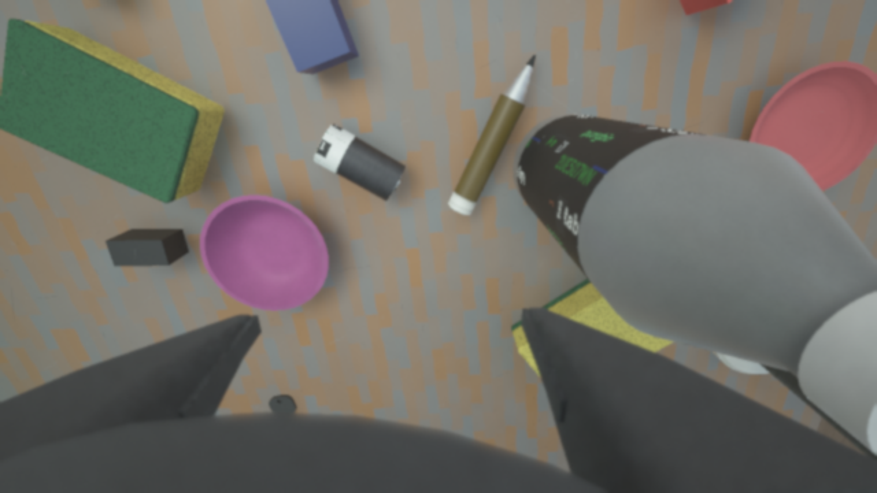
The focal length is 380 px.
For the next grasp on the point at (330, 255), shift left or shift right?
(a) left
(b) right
a
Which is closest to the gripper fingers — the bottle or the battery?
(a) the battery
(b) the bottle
b
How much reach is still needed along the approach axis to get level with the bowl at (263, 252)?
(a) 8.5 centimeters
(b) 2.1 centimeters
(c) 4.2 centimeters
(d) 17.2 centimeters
d
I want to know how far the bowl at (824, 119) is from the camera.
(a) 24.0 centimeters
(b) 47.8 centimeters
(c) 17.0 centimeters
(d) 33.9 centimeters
a
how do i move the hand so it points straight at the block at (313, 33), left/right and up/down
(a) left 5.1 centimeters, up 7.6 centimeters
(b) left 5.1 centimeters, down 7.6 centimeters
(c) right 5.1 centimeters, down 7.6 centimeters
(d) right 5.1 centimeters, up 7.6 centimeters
a
